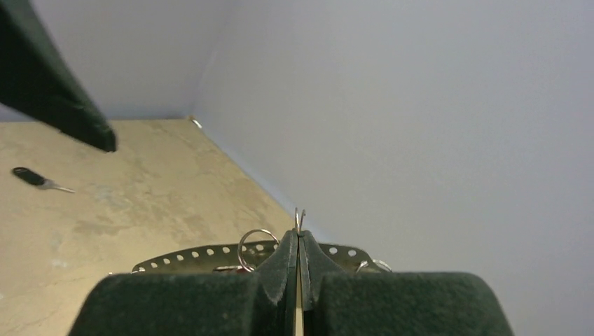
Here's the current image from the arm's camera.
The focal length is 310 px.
> Camera-to-surface at [45, 61] range? Report lengths in centimeters. Answer in JSON.
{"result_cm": 13.2}
> What distance is the surface at [574, 275] from the camera at? Report lengths in centimeters. Answer in JSON.
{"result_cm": 53.3}
> What is the depth value of the surface at [507, 286]? Report lengths in centimeters. Answer in JSON.
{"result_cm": 58.6}
> Can you tell how far the surface at [501, 131] is from the camera? Report lengths in centimeters. Answer in JSON.
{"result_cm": 55.6}
> Let me know whether the surface at [100, 192] is farther from the camera than 33 cm. Answer in JSON.
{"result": true}
> Can you tell how far the surface at [508, 237] is from the camera? Report lengths in centimeters. Answer in JSON.
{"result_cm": 57.4}
> Say how far the surface at [501, 131] is from the surface at [508, 237]. Report lengths in centimeters. Answer in JSON.
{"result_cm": 20.1}
